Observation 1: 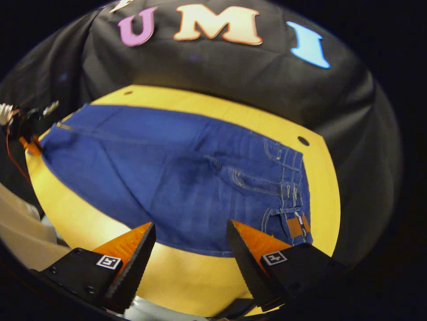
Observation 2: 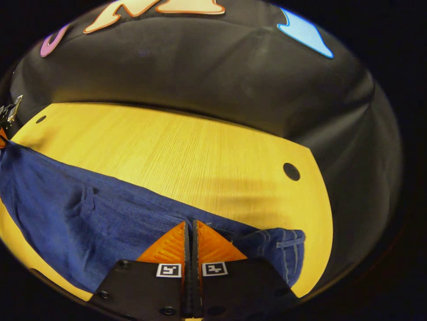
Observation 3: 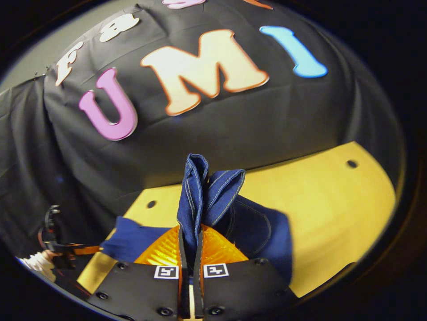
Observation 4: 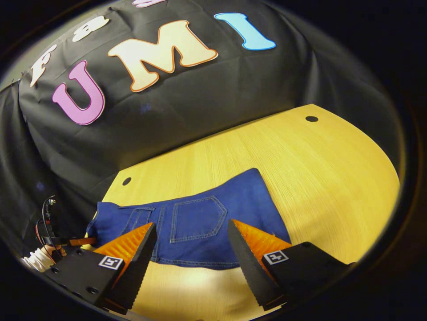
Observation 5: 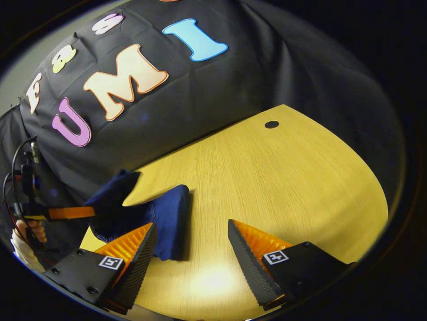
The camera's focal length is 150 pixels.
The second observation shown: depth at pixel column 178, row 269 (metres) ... 0.058
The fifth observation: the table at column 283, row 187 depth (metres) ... 0.276
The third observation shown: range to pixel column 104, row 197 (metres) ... 0.685
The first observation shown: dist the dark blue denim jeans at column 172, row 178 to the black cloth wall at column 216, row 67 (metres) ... 0.513
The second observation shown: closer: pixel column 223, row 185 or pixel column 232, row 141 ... pixel column 223, row 185
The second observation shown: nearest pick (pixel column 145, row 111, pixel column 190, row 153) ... pixel column 190, row 153
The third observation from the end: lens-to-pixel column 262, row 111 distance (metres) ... 0.448
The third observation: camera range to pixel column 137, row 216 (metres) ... 0.514
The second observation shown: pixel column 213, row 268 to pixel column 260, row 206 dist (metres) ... 0.187
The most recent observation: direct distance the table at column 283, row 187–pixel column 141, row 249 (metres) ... 0.285
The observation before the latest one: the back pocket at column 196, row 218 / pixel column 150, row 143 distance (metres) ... 0.465
